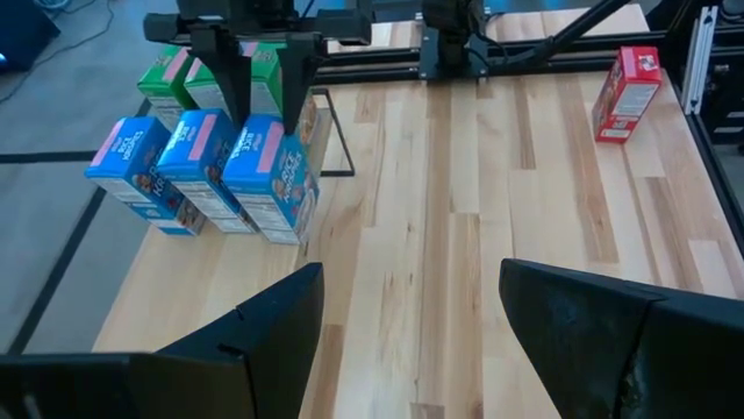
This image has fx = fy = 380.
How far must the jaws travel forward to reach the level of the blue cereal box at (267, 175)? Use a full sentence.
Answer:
Projected onto the approach axis, the distance from the fingertips to the blue cereal box at (267, 175) comes to 8.0 in.
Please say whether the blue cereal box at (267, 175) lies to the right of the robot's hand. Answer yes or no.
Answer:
No
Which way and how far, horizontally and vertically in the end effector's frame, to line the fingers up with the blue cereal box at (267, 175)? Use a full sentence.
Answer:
Aligning the claw with the blue cereal box at (267, 175) in gripper coordinates takes 3.9 in to the left and 0.8 in down.
